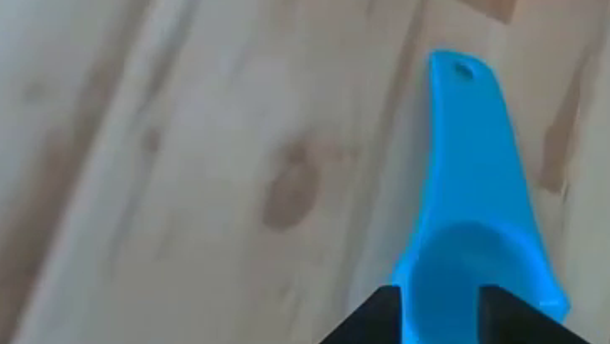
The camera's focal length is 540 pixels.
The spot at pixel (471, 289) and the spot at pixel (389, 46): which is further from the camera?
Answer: The more distant is the spot at pixel (389, 46).
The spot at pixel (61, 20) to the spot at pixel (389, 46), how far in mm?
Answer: Close to 114 mm.
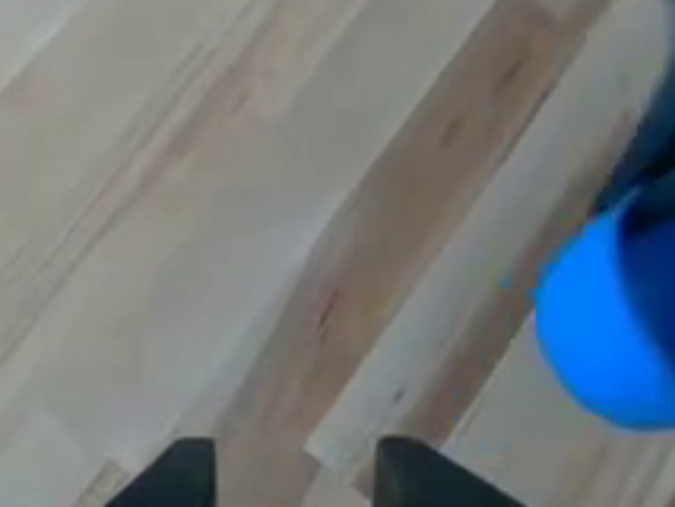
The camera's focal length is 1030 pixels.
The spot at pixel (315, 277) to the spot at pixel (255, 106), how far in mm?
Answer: Close to 76 mm.
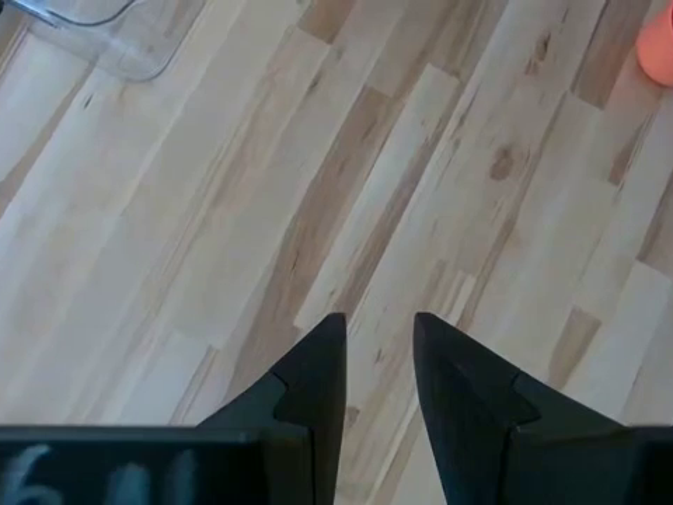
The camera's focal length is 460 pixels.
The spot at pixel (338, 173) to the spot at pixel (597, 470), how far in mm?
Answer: Close to 390 mm.
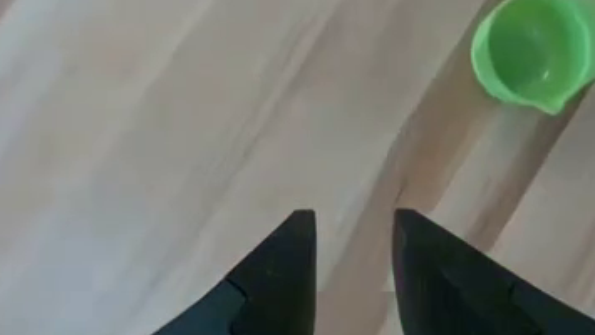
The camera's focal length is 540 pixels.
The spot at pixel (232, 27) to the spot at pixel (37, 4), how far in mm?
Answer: Close to 109 mm.
